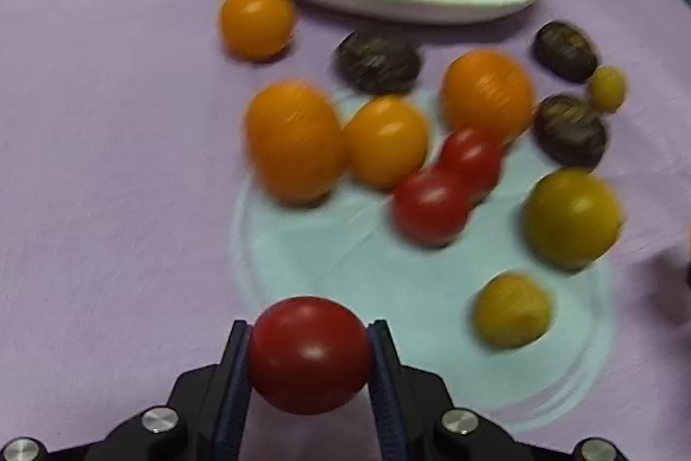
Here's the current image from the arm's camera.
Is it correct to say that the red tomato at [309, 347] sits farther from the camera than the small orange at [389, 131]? No.
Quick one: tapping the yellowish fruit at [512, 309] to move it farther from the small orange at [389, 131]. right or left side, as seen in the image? Left.
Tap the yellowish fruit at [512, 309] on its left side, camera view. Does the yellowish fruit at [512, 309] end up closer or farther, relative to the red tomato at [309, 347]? Farther.
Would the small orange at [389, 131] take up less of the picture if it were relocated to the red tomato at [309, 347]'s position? No.
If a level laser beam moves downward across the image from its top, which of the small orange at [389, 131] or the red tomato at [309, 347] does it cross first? The small orange.
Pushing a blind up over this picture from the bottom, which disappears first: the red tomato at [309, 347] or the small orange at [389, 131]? The red tomato.
